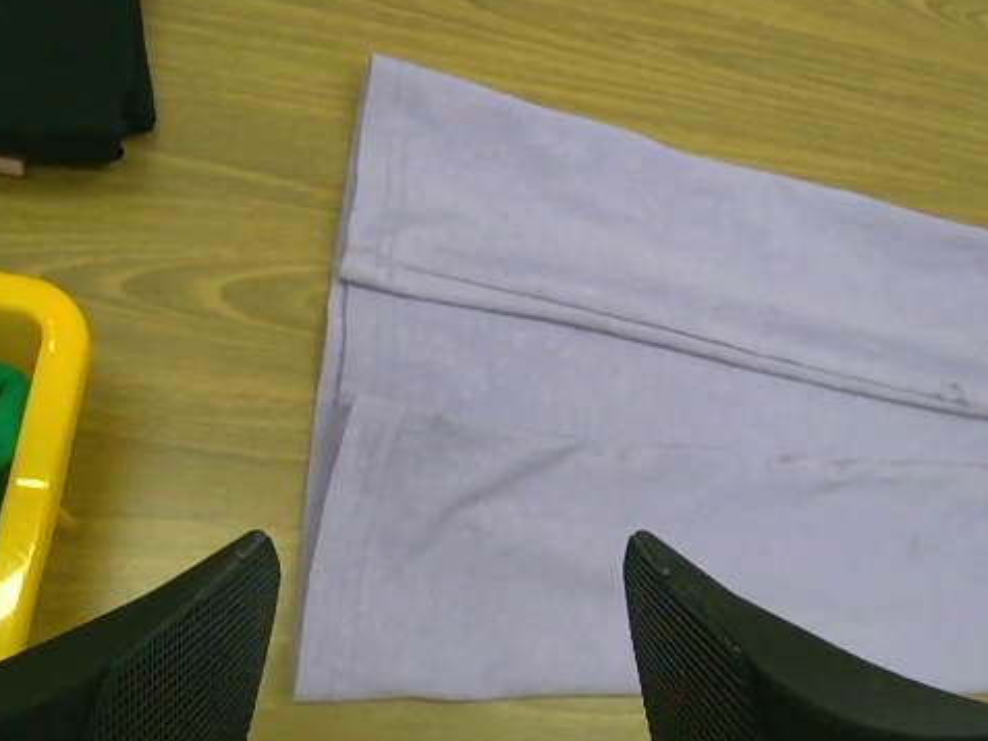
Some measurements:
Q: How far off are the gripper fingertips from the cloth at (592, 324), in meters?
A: Roughly 0.224m
